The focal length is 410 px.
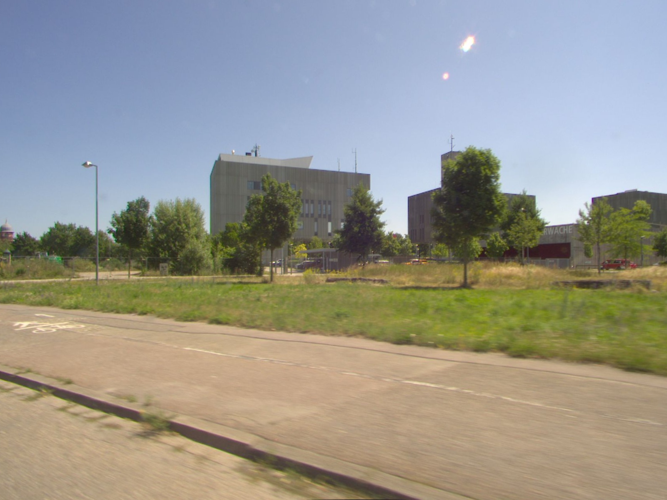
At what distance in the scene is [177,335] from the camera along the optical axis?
7755 millimetres

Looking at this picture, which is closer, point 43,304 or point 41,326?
point 41,326

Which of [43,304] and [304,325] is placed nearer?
[304,325]

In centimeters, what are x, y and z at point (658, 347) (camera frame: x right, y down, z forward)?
(457, 131, 549)

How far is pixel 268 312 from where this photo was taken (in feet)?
33.1

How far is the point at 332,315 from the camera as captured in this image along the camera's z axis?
30.5ft

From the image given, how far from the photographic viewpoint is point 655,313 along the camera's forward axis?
9277mm

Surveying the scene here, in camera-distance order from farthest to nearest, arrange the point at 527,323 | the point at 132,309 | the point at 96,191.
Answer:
the point at 96,191 → the point at 132,309 → the point at 527,323

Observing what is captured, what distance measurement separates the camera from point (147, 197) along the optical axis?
33506 millimetres

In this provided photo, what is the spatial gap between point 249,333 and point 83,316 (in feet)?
18.0

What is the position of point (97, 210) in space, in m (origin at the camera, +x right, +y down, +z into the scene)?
(-14.31, -2.31, 25.71)

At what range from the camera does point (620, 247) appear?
43489 mm

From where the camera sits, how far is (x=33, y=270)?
39.1 m

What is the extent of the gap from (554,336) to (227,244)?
54109 mm

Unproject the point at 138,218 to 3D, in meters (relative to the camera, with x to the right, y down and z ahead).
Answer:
(-15.32, -2.34, 33.11)

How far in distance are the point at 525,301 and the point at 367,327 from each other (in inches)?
311

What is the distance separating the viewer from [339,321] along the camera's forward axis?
8.38 m

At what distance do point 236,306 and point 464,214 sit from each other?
43.5 feet

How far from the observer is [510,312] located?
33.0ft

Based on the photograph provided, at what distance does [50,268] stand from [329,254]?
3164 centimetres

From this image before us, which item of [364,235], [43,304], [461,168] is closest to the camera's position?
[43,304]

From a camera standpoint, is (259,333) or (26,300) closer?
(259,333)

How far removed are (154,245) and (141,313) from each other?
40.5 metres
